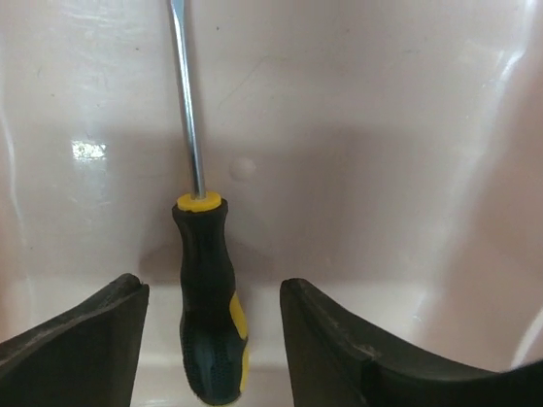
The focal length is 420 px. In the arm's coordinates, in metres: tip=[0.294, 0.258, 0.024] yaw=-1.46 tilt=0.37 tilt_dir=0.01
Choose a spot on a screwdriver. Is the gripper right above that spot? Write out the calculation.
Screwdriver: at (213, 320)
Where the gripper would land: (212, 284)
Offset right in the picture ≈ 0.000 m
Offset up in the picture ≈ -0.006 m
Picture right, in the arm's axes = (cos(yaw), sin(yaw)) = (cos(-1.46), sin(-1.46)) = (0.111, -0.994)
Picture up, in the arm's axes = (-sin(yaw), cos(yaw)) = (0.994, 0.111)
Move = offset right · picture right + offset up · picture up = 0.000 · (0.111, -0.994) + (-0.006) · (0.994, 0.111) = (-0.006, -0.001) m
New position = tip + move = (0.294, 0.258) + (-0.006, -0.001) = (0.288, 0.257) m
Length of the move = √((-0.006)² + (-0.001)²) = 0.006 m
Lined up (within 0.02 m)? 0.006 < 0.02, so yes
